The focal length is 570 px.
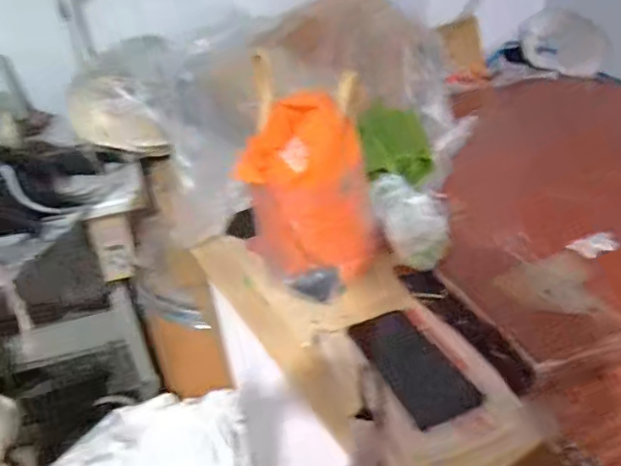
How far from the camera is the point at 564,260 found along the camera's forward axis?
2.276ft

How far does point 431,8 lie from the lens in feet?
4.360

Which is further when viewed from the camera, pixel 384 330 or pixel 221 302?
pixel 221 302

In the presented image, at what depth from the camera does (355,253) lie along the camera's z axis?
73.0cm

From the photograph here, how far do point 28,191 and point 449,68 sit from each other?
957 millimetres

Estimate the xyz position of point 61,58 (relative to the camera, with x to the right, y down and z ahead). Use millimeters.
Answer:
(-554, -389, 1269)

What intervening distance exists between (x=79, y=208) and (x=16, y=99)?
494mm

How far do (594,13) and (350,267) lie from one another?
3.265 feet

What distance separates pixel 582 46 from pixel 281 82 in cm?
80.8

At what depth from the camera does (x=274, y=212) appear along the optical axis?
26.90 inches

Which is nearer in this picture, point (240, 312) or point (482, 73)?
point (240, 312)

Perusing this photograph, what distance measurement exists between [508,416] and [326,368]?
0.195m

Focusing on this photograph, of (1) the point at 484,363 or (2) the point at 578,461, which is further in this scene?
(1) the point at 484,363

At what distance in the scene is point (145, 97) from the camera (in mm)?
1061

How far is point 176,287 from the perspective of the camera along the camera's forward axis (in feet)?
2.964

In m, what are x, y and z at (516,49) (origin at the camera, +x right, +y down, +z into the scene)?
(0.521, -0.463, 1.442)

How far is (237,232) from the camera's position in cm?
88.5

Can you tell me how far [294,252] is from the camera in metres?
0.707

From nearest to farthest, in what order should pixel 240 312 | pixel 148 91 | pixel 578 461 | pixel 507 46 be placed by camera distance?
pixel 578 461, pixel 240 312, pixel 148 91, pixel 507 46

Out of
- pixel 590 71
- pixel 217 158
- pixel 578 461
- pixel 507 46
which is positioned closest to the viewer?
pixel 578 461

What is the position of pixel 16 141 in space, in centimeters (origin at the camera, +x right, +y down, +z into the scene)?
(-52.2, -16.3, 101.2)

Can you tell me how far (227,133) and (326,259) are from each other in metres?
0.329

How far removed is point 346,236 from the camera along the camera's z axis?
718 millimetres
